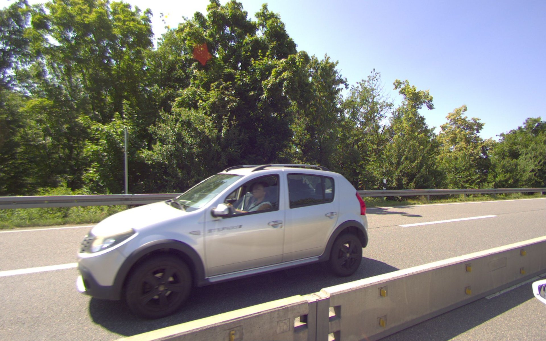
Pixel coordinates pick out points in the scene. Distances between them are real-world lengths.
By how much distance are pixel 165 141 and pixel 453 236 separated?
13353 mm

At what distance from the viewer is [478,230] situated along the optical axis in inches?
303

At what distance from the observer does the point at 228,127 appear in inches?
526

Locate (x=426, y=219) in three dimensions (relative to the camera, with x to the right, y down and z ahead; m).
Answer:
(5.11, 1.52, 9.47)

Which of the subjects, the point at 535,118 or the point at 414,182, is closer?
the point at 414,182

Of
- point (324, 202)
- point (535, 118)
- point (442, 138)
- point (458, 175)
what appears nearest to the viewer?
point (324, 202)

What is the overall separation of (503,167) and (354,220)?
105ft

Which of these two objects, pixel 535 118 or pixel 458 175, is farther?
pixel 535 118

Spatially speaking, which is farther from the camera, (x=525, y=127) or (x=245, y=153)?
(x=525, y=127)

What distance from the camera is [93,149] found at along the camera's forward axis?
12736 mm

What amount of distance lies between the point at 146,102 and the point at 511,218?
64.6 ft

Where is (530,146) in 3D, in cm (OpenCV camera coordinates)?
(2878, -286, 3152)

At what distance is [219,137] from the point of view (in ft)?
44.0

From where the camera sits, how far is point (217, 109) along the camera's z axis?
13.6 metres

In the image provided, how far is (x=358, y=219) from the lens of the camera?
419 cm

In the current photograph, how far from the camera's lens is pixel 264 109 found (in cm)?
1457

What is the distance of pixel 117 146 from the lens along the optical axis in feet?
42.3

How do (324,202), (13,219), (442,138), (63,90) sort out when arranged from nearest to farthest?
(324,202) < (13,219) < (63,90) < (442,138)

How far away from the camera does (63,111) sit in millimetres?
18007

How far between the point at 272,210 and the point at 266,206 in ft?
0.48

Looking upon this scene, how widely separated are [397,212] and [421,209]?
8.39 meters

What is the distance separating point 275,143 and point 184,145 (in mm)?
5185

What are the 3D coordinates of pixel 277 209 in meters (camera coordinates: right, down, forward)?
(0.04, 0.45, 3.58)
